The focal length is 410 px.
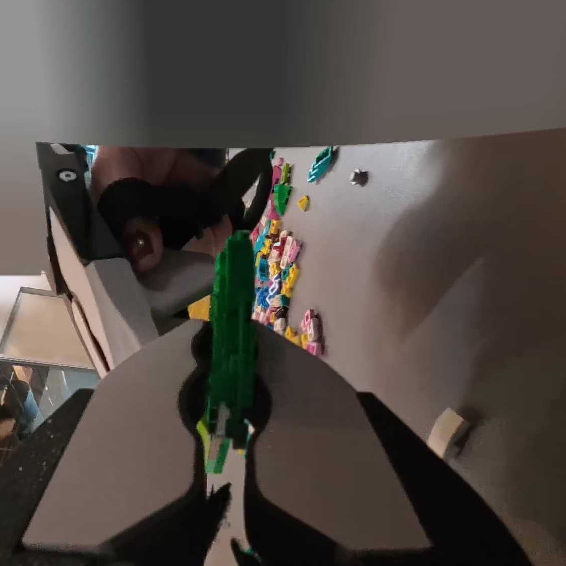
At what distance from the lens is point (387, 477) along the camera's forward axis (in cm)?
7.3

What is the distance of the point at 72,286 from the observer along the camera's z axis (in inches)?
6.06

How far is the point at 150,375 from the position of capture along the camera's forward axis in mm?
93

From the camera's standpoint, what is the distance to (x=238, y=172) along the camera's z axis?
0.596 feet

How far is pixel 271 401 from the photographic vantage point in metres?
0.090

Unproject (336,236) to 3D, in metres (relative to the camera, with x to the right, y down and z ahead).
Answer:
(0.028, -0.024, 0.253)

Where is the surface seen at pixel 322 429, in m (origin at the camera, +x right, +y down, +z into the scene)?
(0.008, 0.031, 0.083)

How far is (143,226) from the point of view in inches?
6.10

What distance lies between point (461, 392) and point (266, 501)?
0.088 m

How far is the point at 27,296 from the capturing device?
438.8 cm

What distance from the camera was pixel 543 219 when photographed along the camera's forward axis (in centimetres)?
12.3

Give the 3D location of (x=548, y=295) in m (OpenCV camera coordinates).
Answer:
(0.065, 0.005, 0.115)

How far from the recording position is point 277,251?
13.58 inches
